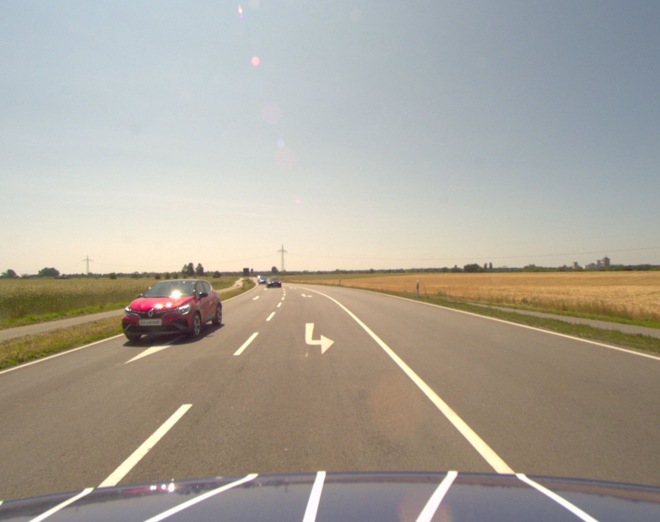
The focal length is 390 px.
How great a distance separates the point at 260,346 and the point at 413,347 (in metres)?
3.61

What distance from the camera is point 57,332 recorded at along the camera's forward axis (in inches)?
501

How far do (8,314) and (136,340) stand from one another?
11349mm

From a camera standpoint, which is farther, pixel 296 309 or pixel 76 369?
pixel 296 309

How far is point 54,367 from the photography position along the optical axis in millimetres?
7658

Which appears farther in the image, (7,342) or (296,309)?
(296,309)

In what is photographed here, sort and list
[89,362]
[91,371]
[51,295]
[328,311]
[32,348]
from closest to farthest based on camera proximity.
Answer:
[91,371], [89,362], [32,348], [328,311], [51,295]

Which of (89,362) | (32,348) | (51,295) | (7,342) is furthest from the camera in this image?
(51,295)

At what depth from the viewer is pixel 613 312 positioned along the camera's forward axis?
57.6 ft

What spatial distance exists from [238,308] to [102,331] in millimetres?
8013

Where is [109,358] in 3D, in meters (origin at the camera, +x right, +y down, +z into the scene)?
(-4.85, 2.16, 8.35)

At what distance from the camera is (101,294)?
961 inches

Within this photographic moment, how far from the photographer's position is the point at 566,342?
855 centimetres

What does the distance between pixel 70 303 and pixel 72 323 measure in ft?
18.2

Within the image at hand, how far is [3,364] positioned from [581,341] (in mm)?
12125

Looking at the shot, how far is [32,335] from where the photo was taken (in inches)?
504

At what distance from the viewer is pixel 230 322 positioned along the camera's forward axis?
557 inches

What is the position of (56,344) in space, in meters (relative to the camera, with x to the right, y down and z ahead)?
(-7.19, 2.20, 9.96)

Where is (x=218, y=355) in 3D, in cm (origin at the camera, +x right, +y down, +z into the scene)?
(-245, 207, 839)

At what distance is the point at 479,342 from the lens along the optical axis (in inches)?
348

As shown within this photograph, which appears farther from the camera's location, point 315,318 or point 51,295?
point 51,295

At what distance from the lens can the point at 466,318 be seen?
13.0 metres

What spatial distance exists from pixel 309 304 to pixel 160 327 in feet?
40.9
